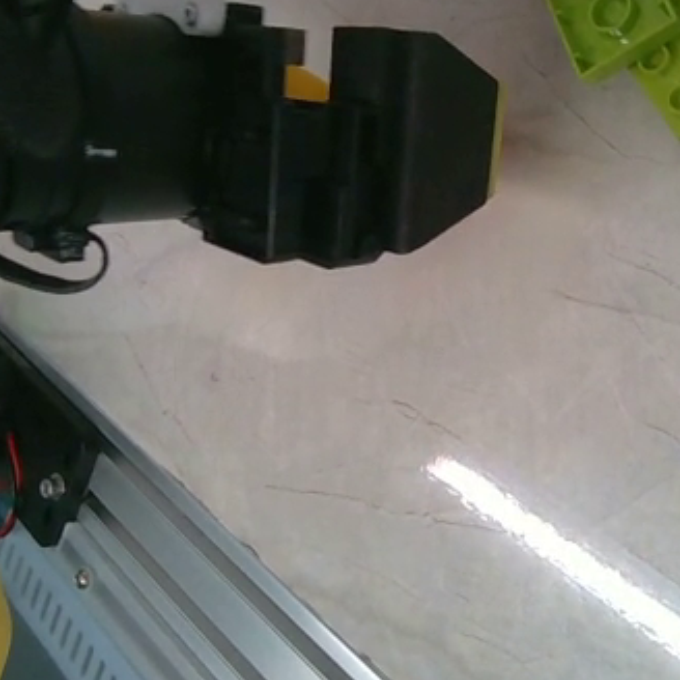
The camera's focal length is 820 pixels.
[request] I want a half-size crop that includes the lime green brick at [608, 3]. Which half do I discard, right or left?
[reply] left
[request] Which way should the camera turn, left or right, for the lime green brick at [608, 3] to still be visible after whatever is at the centre of the current view has left the frame?
[reply] right
